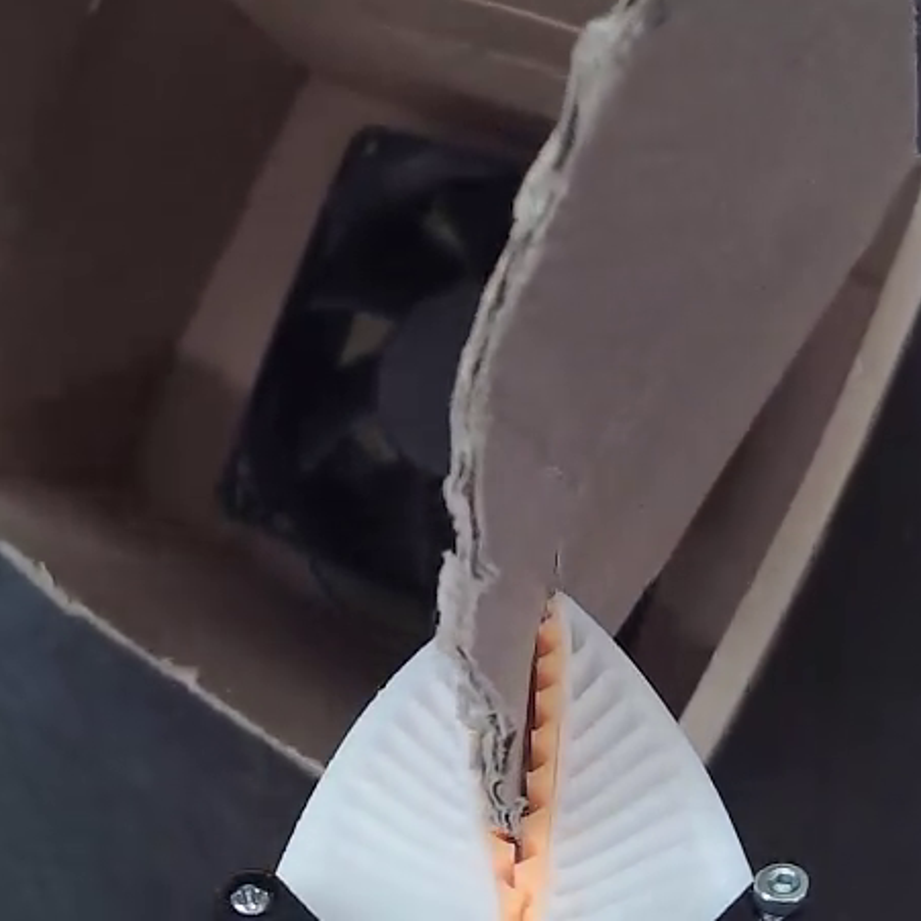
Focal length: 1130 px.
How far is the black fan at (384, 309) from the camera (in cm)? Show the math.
Real size ≈ 10.0 cm
Edges: (320, 580), (425, 138)
Size in pixels = √((425 - 320)² + (580 - 138)²) = 454 px
Distance = focal length × real size / size in pixels = 1130 × 10.0 / 454 = 24.9 cm
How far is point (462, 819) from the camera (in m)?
0.11
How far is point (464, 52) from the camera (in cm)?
20.5
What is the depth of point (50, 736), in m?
0.29
